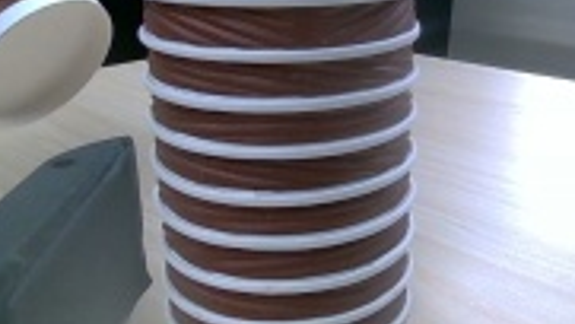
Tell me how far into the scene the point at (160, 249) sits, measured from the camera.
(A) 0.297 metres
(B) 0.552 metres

(A)

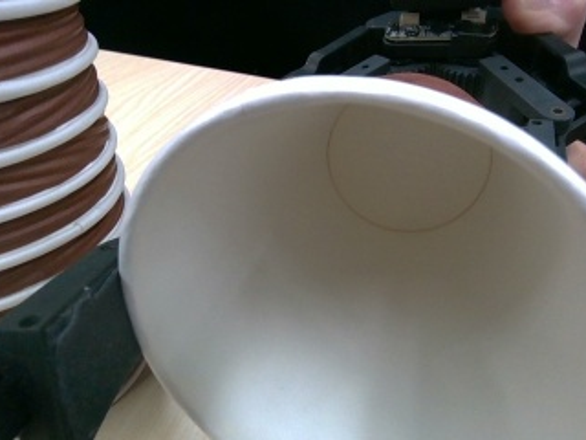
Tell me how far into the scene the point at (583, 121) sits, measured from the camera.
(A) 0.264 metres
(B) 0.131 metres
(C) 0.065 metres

(B)

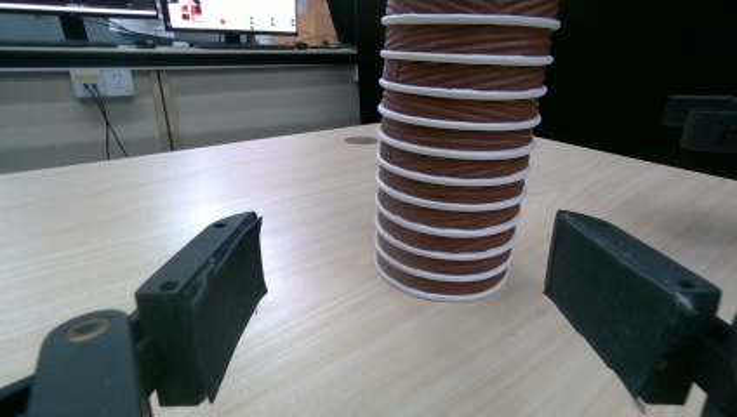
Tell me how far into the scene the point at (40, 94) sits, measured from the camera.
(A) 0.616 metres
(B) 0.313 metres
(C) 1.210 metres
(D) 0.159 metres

(C)

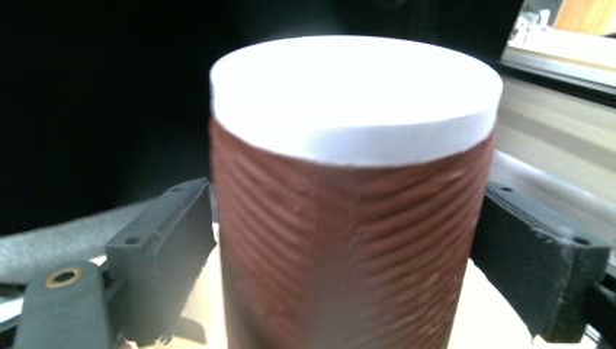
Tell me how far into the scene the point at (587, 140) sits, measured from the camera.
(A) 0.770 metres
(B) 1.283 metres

(B)

